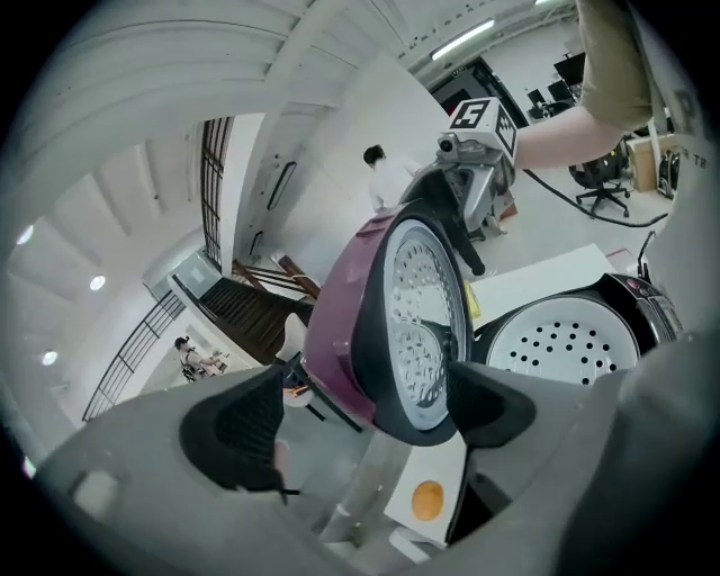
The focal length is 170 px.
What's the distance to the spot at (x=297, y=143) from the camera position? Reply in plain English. I'd say 219 centimeters.
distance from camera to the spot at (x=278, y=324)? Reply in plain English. It's about 316 centimeters away.
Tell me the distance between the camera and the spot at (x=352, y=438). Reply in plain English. I'd estimate 95 centimeters.
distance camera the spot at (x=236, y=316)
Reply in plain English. That's 340 centimeters.
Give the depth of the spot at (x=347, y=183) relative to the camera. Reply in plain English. Looks like 257 centimeters.
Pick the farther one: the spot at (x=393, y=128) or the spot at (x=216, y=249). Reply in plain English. The spot at (x=216, y=249) is further.
